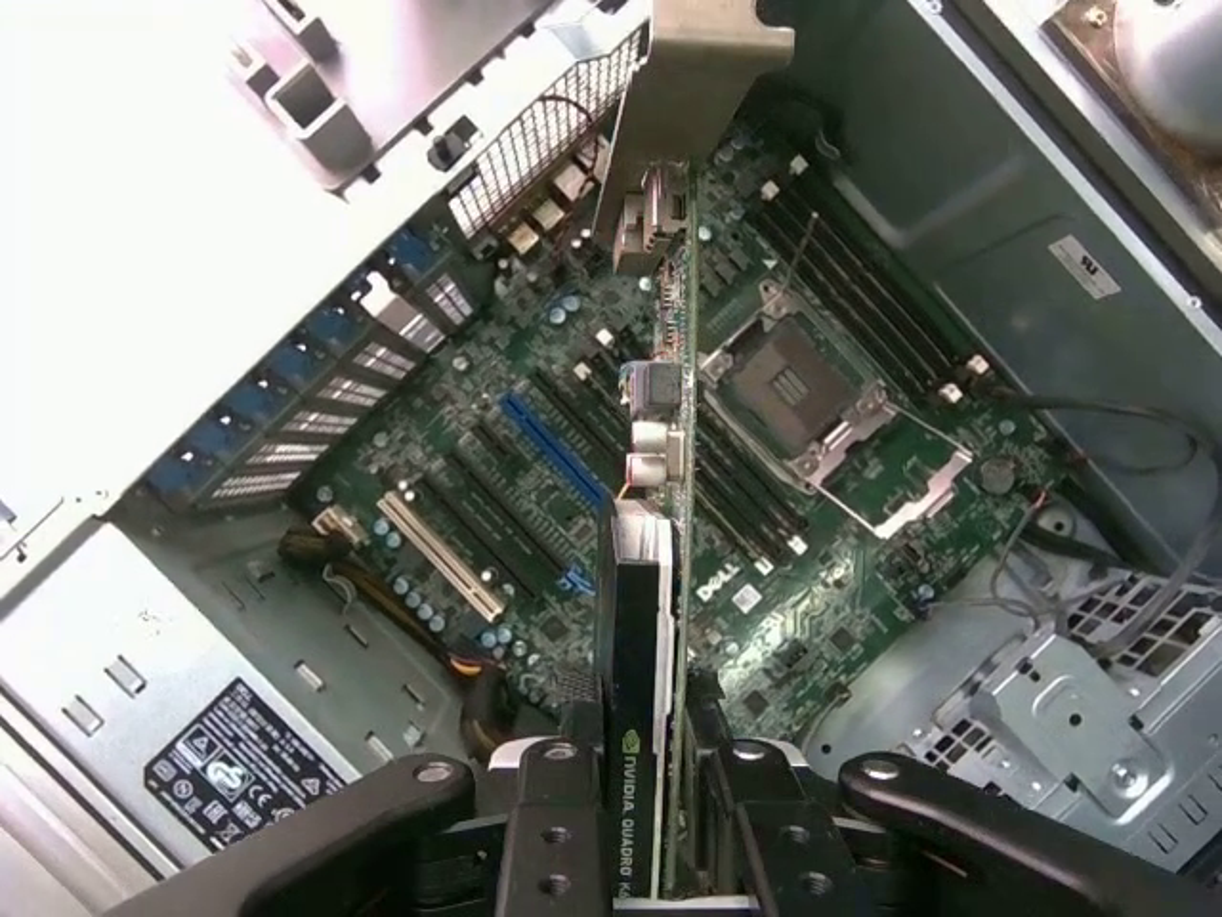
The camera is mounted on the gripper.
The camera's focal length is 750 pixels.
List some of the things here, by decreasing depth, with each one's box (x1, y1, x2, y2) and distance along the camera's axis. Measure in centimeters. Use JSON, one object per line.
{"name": "green motherboard", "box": [296, 138, 1060, 739], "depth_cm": 40.1}
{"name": "black cable", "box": [460, 667, 519, 762], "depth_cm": 34.0}
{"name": "black cable", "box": [279, 529, 491, 682], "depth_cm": 33.3}

